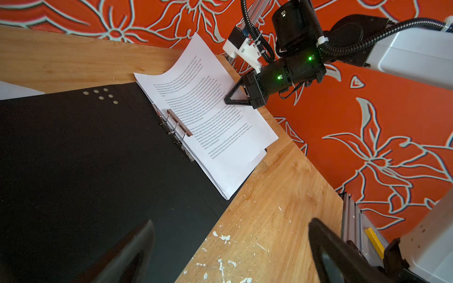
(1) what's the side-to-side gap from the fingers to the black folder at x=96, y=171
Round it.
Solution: 0.18 metres left.
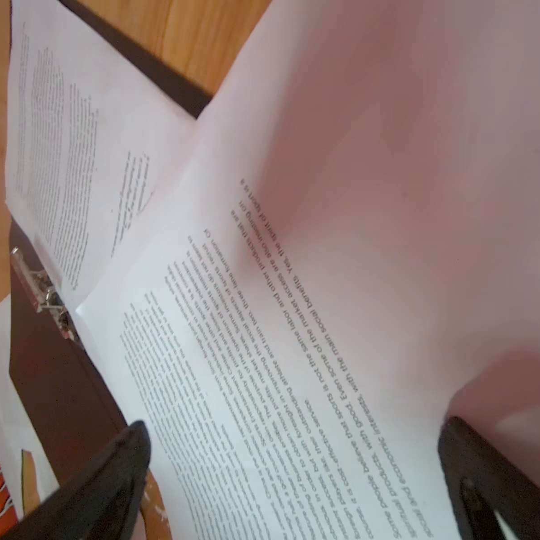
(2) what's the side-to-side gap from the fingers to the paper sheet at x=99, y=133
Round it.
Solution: 0.13 metres left.
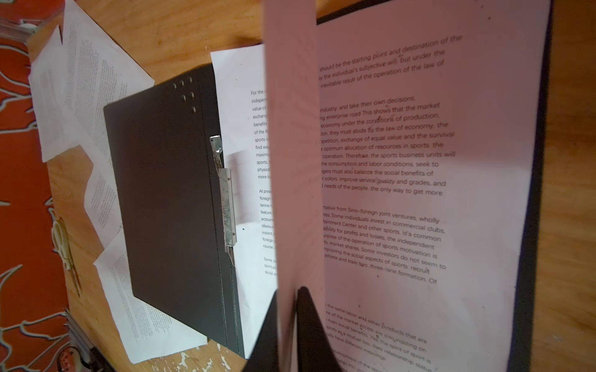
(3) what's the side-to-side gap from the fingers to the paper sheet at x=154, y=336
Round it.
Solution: 0.23 metres left.
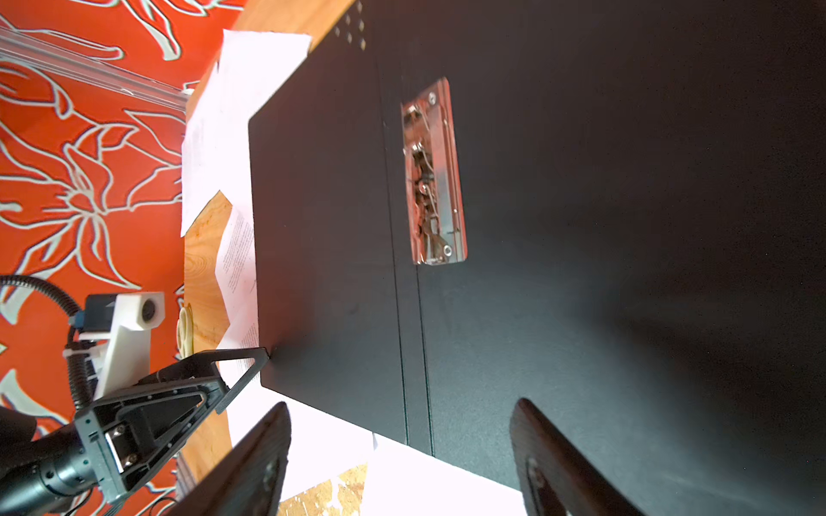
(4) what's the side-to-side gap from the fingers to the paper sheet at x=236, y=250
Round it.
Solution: 0.23 metres left.
